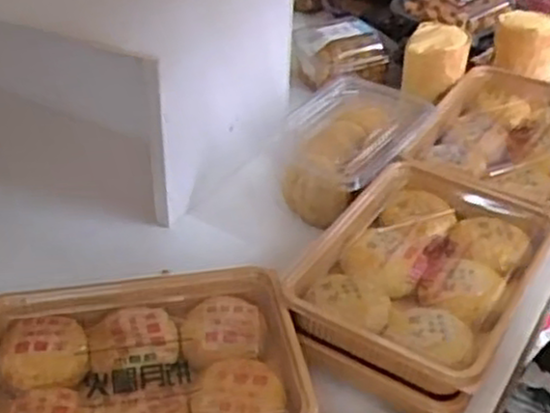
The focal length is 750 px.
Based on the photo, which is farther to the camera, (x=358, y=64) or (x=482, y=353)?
(x=358, y=64)

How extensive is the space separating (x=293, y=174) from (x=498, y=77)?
0.33 meters

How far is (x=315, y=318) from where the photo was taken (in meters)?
0.65

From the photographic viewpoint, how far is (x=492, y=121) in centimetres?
91.5

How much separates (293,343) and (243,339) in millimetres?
44

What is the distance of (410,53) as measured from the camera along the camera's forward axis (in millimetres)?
961

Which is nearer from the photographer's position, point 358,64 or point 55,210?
point 55,210

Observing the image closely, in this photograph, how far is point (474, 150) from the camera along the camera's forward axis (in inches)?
34.67

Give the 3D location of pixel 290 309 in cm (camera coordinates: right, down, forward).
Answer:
(1.4, 8.9, 64.9)

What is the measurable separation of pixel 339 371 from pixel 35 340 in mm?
266

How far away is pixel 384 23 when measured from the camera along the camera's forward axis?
4.117 feet

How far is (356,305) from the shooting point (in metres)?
0.67

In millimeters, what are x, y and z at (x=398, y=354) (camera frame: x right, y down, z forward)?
(101, 121, 613)

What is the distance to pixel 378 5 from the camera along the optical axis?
4.043ft

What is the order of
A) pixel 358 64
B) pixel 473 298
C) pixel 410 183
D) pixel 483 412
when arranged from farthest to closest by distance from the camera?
pixel 358 64 > pixel 410 183 > pixel 473 298 > pixel 483 412

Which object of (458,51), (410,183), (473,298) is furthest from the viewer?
(458,51)

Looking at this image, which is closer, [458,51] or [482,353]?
[482,353]

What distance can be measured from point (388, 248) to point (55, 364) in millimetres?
329

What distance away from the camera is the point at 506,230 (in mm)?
765

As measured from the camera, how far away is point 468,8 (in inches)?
41.92

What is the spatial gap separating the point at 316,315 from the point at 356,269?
8.0cm

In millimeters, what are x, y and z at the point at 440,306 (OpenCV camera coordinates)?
(148, 90, 678)

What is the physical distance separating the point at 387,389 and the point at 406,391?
0.02 metres
